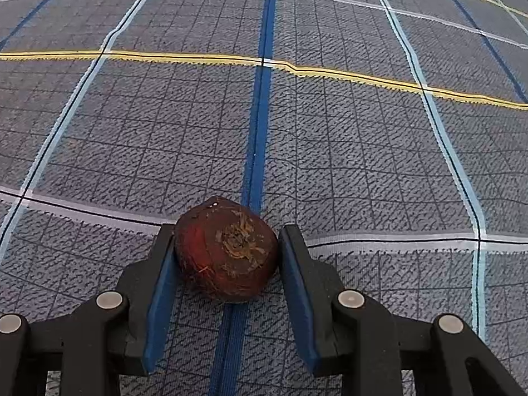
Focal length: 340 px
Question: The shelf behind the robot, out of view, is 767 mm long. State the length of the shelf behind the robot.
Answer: 767 mm

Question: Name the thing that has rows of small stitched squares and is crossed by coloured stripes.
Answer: quilted cloth

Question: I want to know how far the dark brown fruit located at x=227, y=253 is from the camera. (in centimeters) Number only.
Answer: 10.1

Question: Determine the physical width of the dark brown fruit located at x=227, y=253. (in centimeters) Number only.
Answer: 3.6

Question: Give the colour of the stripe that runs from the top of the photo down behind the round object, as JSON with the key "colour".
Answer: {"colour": "blue"}

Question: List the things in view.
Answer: dark reddish-brown round object, striped cloth, two gripper fingers

